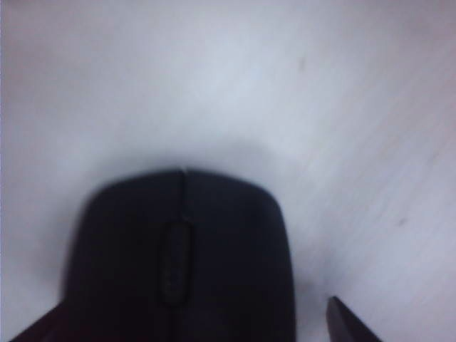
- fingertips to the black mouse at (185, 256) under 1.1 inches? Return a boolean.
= true
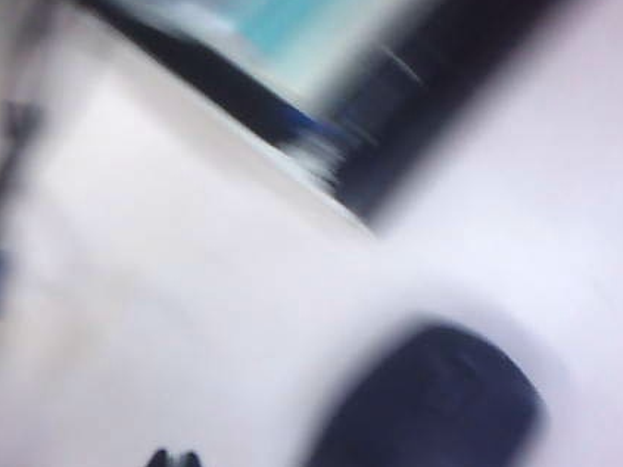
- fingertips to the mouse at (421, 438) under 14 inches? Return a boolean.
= true
